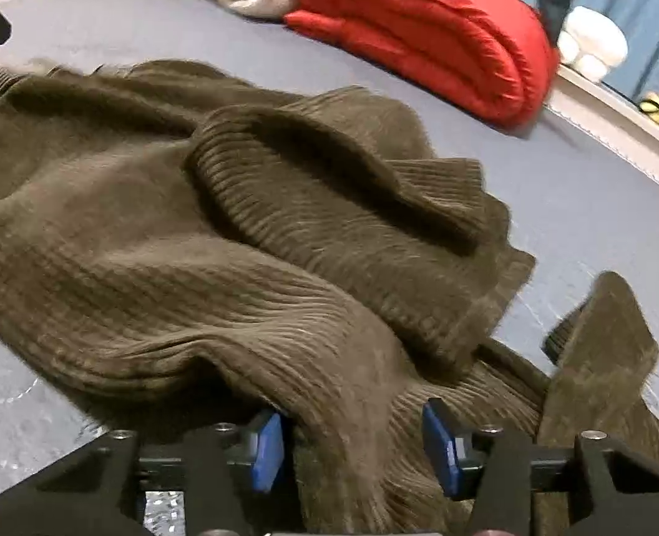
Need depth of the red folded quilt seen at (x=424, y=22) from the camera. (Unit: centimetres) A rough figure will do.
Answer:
83 cm
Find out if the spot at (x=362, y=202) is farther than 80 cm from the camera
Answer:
nope
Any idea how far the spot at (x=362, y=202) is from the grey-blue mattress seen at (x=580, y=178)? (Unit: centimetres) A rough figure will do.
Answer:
68 cm
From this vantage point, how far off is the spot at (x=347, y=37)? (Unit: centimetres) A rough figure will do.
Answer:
94 cm
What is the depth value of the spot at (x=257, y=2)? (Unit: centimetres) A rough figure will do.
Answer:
96 cm
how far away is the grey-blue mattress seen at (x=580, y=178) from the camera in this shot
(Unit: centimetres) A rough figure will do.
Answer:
81 cm
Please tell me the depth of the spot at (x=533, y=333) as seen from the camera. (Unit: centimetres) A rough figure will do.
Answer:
37 cm
